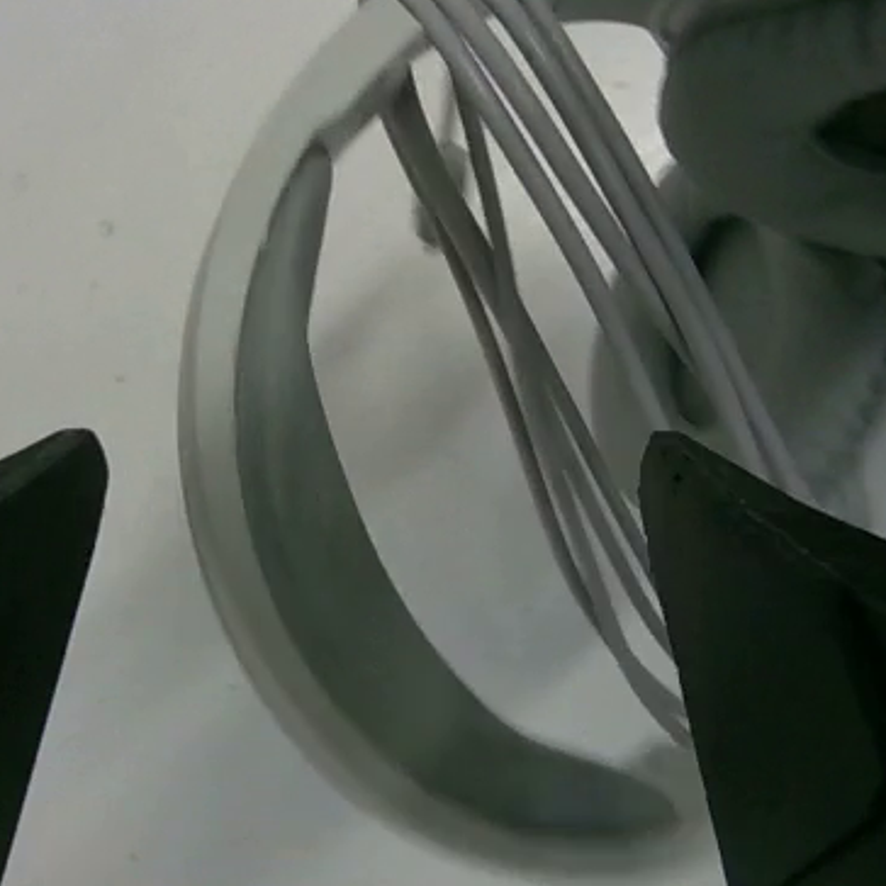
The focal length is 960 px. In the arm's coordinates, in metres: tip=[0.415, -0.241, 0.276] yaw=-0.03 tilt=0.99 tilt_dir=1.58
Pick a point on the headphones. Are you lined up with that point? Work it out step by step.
Headphones: pixel (860, 18)
Where the gripper would land if lowered straight down: (426, 449)
Gap right in the image ≈ 0.076 m
Gap up in the image ≈ 0.065 m
Image right, in the arm's axes = (cos(yaw), sin(yaw)) = (cos(-0.03), sin(-0.03)) = (1.000, -0.030)
Image up, in the arm's axes = (-sin(yaw), cos(yaw)) = (0.030, 1.000)
Move = gap right · image right + gap up · image up = 0.076 · (1.000, -0.030) + 0.065 · (0.030, 1.000) = (0.078, 0.063) m
Goal = tip + move = (0.415, -0.241) + (0.078, 0.063) = (0.493, -0.178) m
Length of the move = √(0.078² + 0.063²) = 0.100 m
Lined up (within 0.02 m)? 0.100 ≥ 0.02, so no
